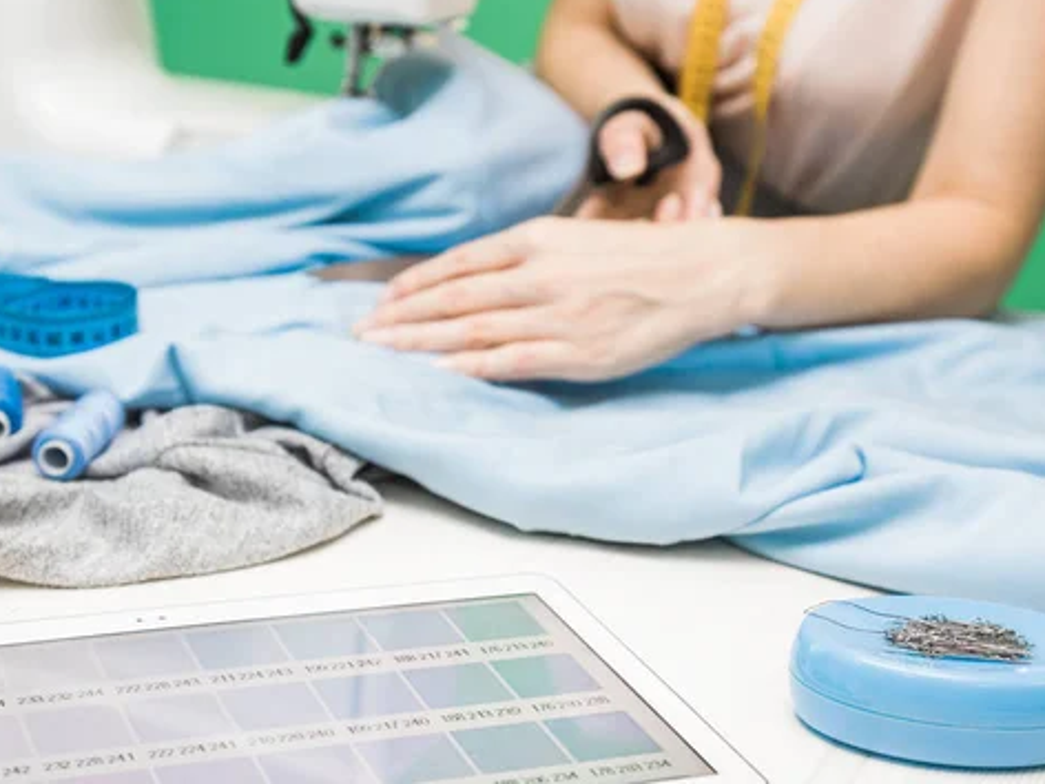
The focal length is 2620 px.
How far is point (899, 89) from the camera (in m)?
1.107
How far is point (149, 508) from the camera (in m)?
0.849
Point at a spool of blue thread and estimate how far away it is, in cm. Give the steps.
Position in the image: (78, 437)
Edge pixels: (40, 472), (118, 399)
Apparent size = sqrt((118 - 40)^2 + (472 - 399)^2) = 107 px
Physical size: about 3.6 cm
Distance from the camera = focal length * physical size / apparent size = 2620 * 3.6 / 107 = 88.1 cm
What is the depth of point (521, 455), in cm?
89.2
